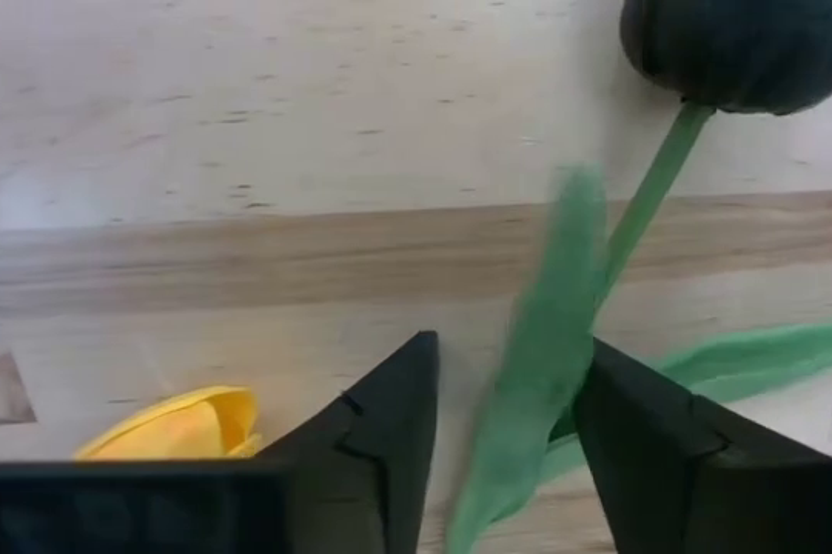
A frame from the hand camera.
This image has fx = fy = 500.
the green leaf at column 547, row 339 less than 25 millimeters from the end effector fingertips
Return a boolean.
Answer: True
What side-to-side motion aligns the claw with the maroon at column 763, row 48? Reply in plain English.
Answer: Something like 29 millimeters to the right.
